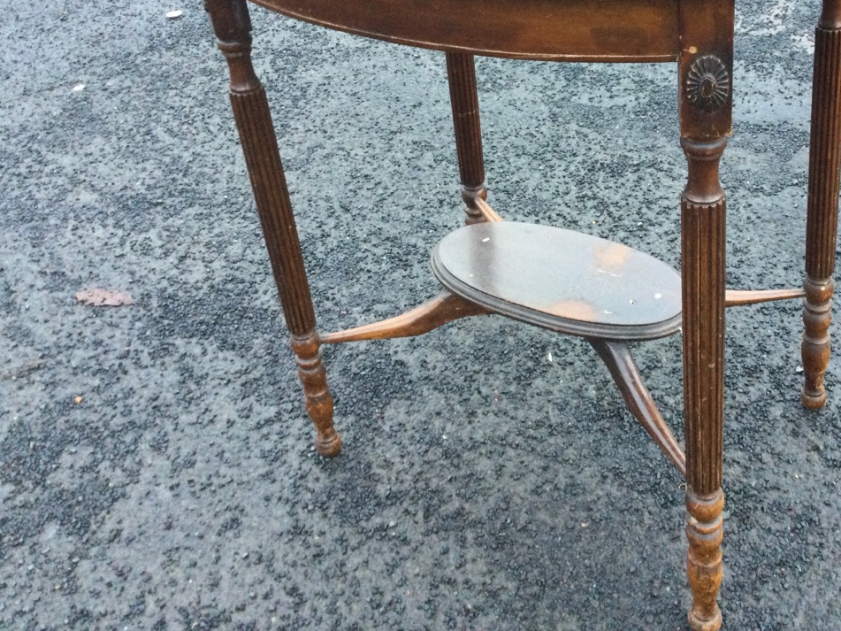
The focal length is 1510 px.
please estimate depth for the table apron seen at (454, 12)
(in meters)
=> 1.18 meters.
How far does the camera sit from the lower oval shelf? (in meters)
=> Roughly 1.64 meters from the viewpoint.
